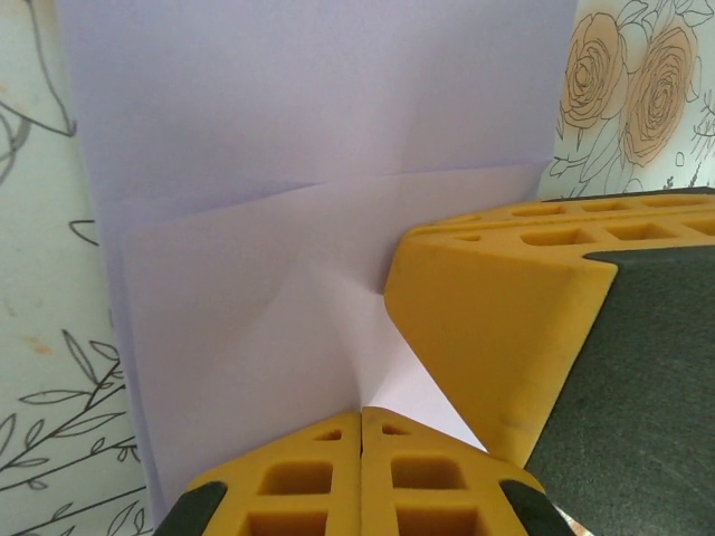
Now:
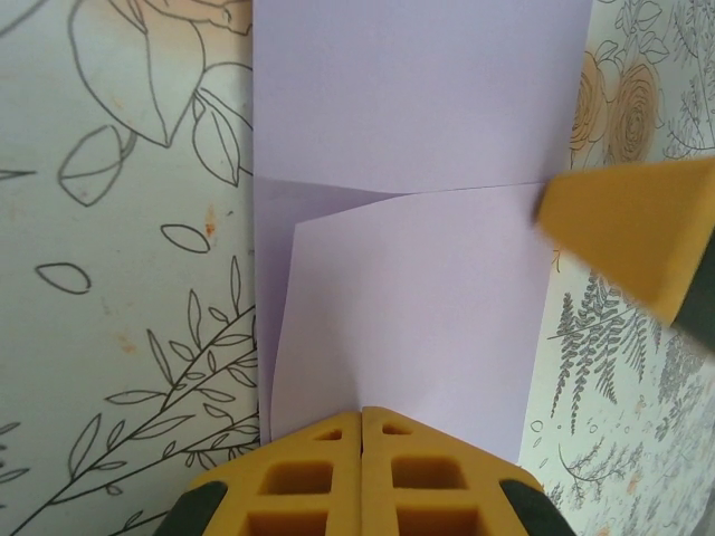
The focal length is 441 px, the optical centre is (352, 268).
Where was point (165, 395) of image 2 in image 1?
[89, 394]
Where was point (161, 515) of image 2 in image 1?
[94, 506]
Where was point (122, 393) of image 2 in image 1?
[38, 393]
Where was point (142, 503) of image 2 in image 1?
[71, 495]
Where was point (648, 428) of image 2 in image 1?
hidden
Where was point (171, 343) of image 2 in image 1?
[92, 343]
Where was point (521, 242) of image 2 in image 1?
hidden
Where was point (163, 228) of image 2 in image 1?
[73, 224]
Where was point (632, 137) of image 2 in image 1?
[657, 113]
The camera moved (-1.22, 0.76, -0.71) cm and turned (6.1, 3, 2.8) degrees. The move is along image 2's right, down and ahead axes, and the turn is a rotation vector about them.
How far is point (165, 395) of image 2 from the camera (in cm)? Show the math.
Match in image 1: (89, 394)
Lens distortion: small
Without the rotation = (89, 394) rotated by (-6.1, -3, -2.8) degrees = (53, 466)
Shift in x = 53 - 165 = -112 px
Pixels from centre = 53 - 352 = -299 px
Depth = (focal length * move right - pixels from centre * move ahead) / shift = (441 * (-1.22) - (-299) * (-0.71)) / (-112) = (-538.02 - 212.29) / (-112) = -750.31 / (-112) = 6.7 cm
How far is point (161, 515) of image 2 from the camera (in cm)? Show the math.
Match in image 1: (94, 506)
Lens distortion: small
Without the rotation = (94, 506) rotated by (-6.1, -3, -2.8) degrees = (57, 595)
Shift in x = 57 - 161 = -104 px
Pixels from centre = 57 - 352 = -295 px
Depth = (focal length * move right - pixels from centre * move ahead) / shift = (441 * (-1.22) - (-295) * (-0.71)) / (-104) = (-538.02 - 209.45) / (-104) = -747.47 / (-104) = 7.2 cm
